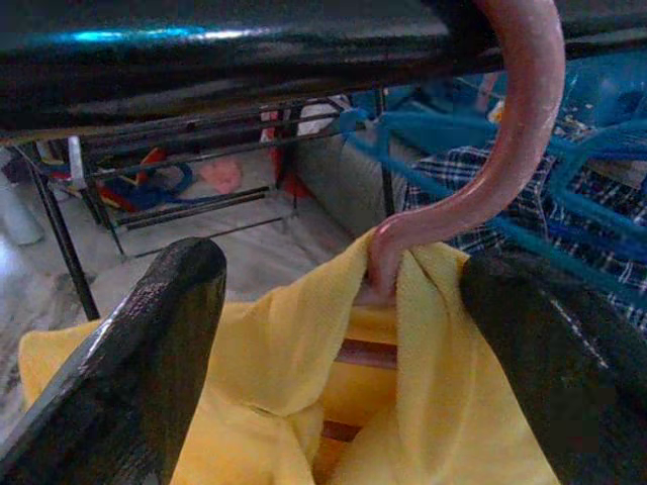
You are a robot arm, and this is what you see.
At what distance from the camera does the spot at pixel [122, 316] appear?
6.5 centimeters
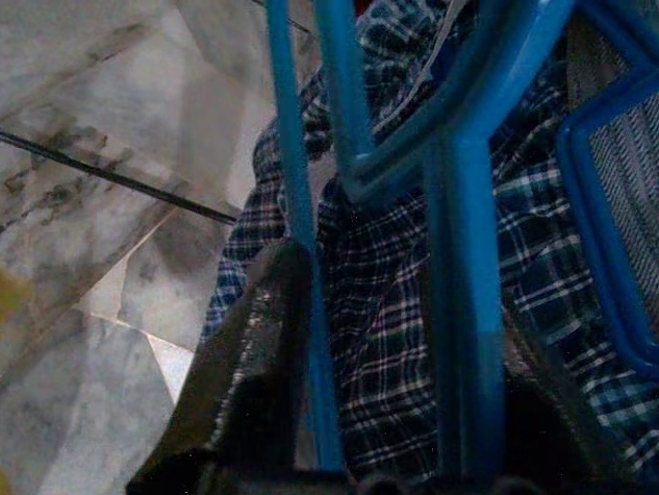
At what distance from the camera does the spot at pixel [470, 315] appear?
6.3 centimeters
